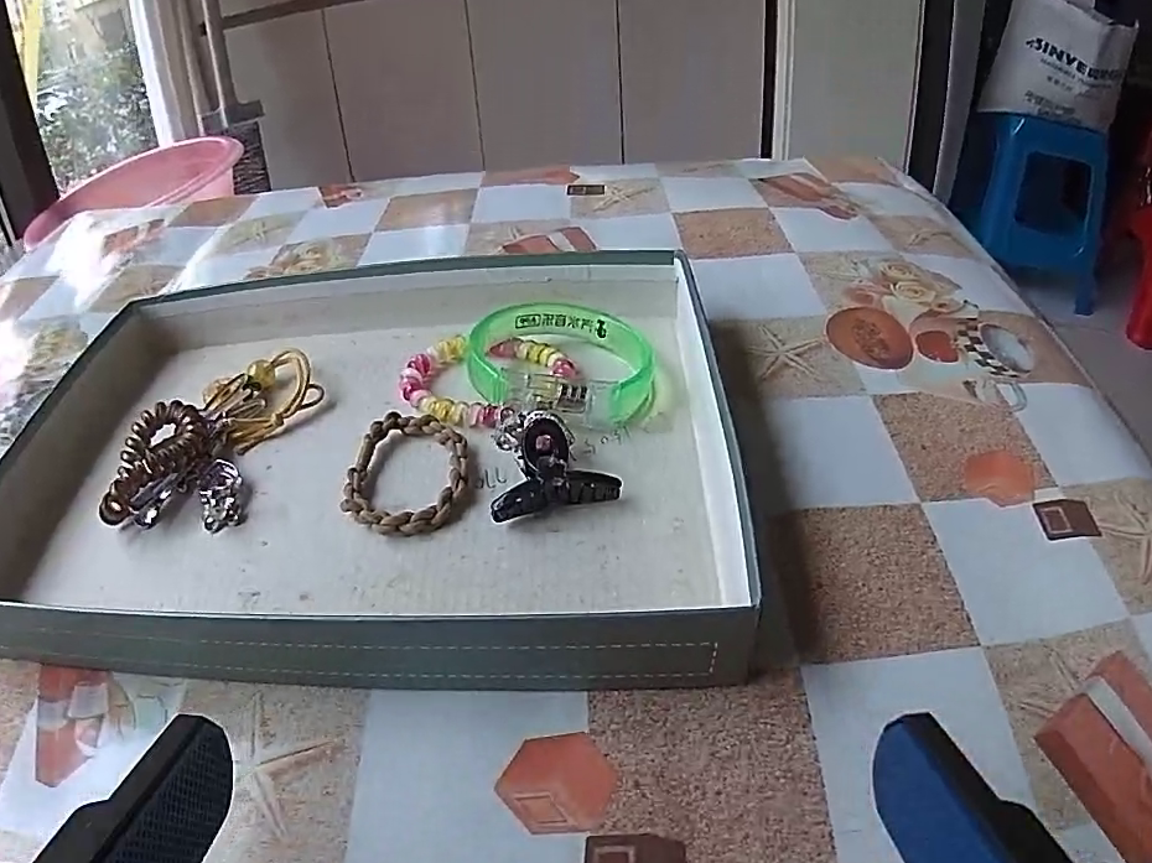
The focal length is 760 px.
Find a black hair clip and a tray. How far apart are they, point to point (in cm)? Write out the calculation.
Black hair clip: pixel (545, 484), depth ≈ 25.3 cm
Tray: pixel (235, 591), depth ≈ 24.7 cm
Offset across the image ≈ 11.3 cm
Depth offset = 25.3 - 24.7 = 0.6 cm
Distance = sqrt(offset across the image^2 + depth offset^2) = sqrt(11.3^2 + 0.6^2) = 11.3 cm
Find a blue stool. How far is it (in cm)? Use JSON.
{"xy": [1027, 222], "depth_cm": 135.8}
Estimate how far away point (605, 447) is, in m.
0.287
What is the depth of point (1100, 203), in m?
1.251
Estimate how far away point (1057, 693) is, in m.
0.194
